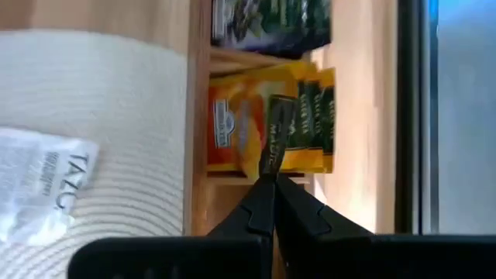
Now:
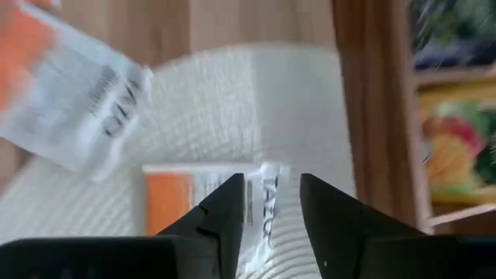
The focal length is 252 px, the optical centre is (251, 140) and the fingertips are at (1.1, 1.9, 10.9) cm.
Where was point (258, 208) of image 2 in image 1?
[59, 180]
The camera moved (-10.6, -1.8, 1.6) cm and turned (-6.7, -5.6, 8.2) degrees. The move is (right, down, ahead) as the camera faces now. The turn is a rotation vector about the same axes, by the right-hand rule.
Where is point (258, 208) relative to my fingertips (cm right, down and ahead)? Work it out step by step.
In image 1: (59, 180)
Lens distortion: small
Corrected for the turn = (59, 180) rotated by (6.7, 5.6, -8.2) degrees = (103, 172)
Shift in x = 103 - 258 = -155 px
Pixels from centre = 103 - 251 = -148 px
Depth = (focal length * move right - pixels from centre * move ahead) / shift = (252 * (-10.6) - (-148) * 1.6) / (-155) = (-2671.2 - (-236.8)) / (-155) = -2434.4 / (-155) = 15.7 cm
Right of the camera = (x - centre x) * depth / focal length = (258 - 251) * 15.7 / 252 = 0.4 cm
Down from the camera = (y - centre y) * depth / focal length = (208 - 140) * 15.7 / 252 = 4.2 cm
Offset = (right, down, depth) - fingertips = (0.4, 4.2, 15.7) - (1.1, 1.9, 10.9) = (-0.7, 2.3, 4.8) cm
Is that point where the fingertips would close? no
